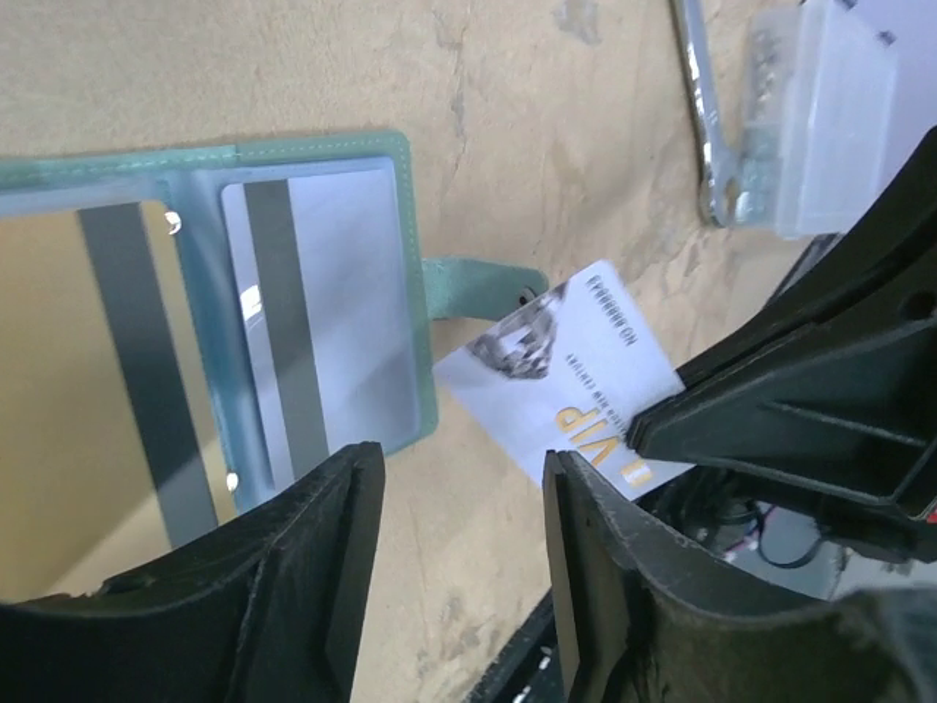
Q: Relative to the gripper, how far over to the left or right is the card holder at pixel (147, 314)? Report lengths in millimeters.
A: It comes to 70 mm to the left.
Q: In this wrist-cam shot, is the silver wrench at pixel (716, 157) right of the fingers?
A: Yes
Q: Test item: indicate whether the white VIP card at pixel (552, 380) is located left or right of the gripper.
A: My answer: right.
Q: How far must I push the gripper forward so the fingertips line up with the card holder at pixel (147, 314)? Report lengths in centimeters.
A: Roughly 1.9 cm ahead of the tips.
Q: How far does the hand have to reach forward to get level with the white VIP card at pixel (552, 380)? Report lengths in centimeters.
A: The white VIP card at pixel (552, 380): 3.1 cm.
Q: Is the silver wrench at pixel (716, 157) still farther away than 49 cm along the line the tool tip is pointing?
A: No
